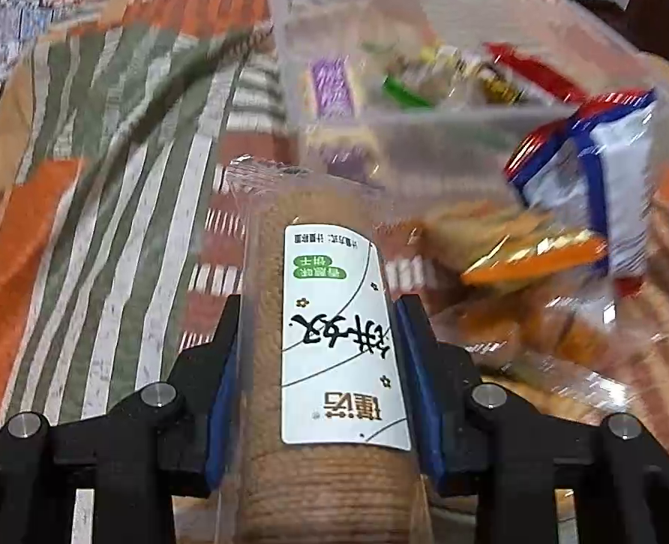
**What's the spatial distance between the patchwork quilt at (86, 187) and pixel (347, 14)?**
8.0 in

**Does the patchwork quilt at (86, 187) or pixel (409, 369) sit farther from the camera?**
The patchwork quilt at (86, 187)

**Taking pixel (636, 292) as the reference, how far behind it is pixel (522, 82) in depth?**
2.3 in

